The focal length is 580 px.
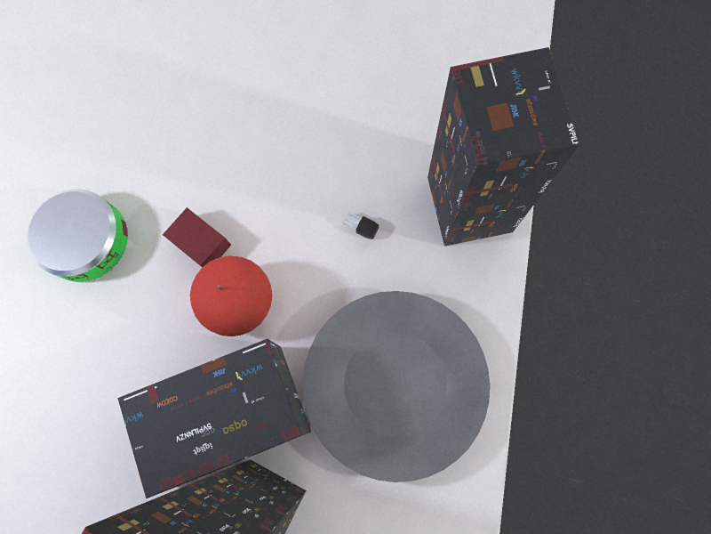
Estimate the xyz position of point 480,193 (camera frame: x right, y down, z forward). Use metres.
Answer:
(0.091, -0.054, 0.423)

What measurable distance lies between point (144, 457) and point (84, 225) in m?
0.222

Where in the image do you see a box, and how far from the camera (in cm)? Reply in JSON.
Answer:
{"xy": [498, 143], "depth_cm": 37.0}

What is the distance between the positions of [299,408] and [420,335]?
12.7 cm

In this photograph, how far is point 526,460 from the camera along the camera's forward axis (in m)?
1.246

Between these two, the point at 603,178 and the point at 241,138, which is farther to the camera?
the point at 603,178

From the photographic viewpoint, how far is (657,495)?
1.219m

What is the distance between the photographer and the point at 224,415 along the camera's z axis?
45.9 centimetres

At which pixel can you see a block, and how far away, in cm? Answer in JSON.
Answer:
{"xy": [196, 238], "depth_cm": 54.0}

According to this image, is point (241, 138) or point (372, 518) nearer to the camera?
point (372, 518)

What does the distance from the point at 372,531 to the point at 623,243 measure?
3.560ft

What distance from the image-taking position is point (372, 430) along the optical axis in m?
0.513

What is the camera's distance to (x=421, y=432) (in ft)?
1.674

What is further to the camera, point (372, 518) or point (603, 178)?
point (603, 178)

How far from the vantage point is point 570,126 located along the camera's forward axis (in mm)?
370

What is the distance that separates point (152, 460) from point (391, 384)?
209mm

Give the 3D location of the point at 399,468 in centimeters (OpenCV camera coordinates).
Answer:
(3.8, 17.2, 49.4)

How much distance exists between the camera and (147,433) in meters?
0.458

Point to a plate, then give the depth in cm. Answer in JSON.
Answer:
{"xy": [395, 386], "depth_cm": 52.1}

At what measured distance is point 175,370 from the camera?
537 mm
